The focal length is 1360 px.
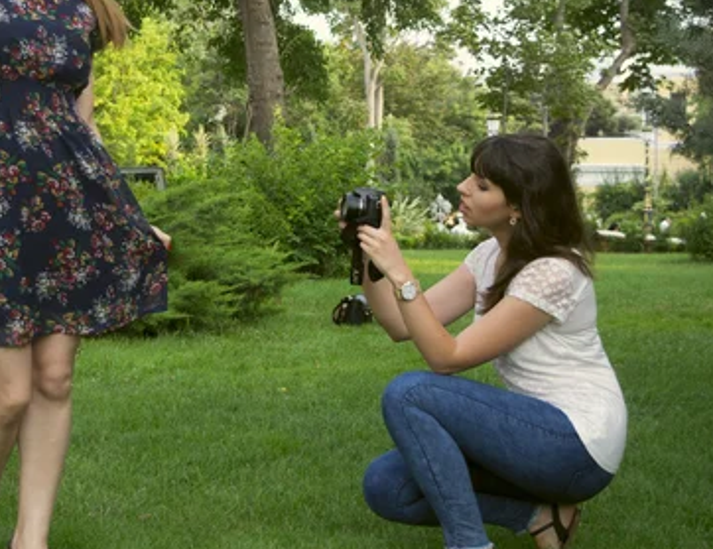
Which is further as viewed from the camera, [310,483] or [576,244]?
[310,483]

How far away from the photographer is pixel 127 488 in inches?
189

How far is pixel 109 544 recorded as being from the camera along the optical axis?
4.02 metres

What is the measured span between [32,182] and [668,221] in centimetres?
2802

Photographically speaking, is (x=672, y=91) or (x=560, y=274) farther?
(x=672, y=91)

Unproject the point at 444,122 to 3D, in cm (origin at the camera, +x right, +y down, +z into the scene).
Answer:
(402, -696, 6216)

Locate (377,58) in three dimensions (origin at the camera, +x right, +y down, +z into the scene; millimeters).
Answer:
(383, -3997, 24888)

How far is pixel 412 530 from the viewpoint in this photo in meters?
4.29

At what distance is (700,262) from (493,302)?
63.0 ft

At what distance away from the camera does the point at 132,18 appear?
24691 millimetres

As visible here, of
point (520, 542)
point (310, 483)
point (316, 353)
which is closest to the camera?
point (520, 542)

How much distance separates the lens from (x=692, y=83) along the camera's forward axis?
235 inches

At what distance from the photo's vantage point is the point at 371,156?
57.7ft

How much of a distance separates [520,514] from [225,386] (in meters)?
3.59

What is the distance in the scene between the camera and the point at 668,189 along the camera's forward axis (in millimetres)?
36786

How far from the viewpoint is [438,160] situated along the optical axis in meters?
45.7

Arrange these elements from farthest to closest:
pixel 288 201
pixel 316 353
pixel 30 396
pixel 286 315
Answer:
1. pixel 288 201
2. pixel 286 315
3. pixel 316 353
4. pixel 30 396

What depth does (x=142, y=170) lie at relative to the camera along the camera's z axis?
1439 centimetres

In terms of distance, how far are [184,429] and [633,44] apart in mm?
28780

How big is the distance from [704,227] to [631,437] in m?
17.7

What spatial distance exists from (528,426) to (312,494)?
1281mm

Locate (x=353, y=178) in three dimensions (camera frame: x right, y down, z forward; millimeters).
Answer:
(-37, -1211, 16983)

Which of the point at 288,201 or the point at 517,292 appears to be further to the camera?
the point at 288,201
